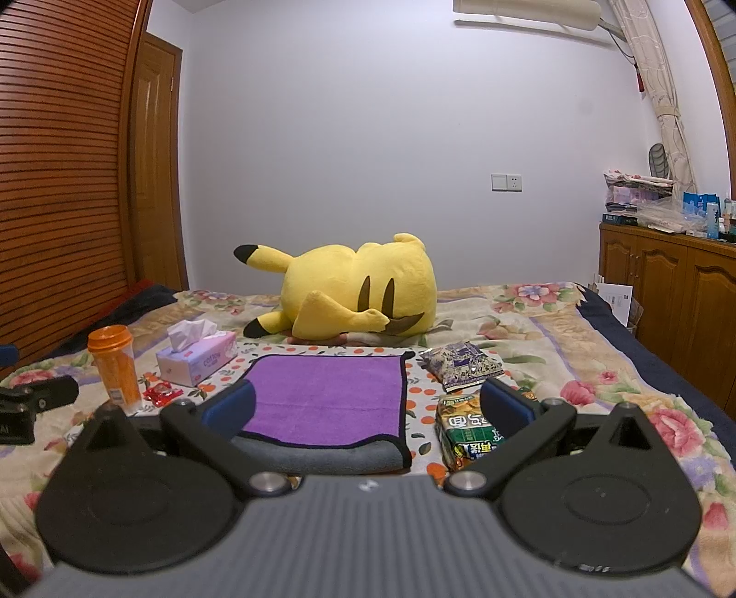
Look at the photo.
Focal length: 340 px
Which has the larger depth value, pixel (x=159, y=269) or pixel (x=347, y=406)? pixel (x=159, y=269)
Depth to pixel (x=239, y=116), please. 5.7 ft
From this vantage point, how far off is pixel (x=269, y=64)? 5.3 ft
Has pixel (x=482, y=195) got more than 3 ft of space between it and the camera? yes
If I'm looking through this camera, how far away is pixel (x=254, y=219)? 6.2 ft
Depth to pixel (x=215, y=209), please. 6.2 ft
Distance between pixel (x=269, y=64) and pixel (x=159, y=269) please 4.6 ft
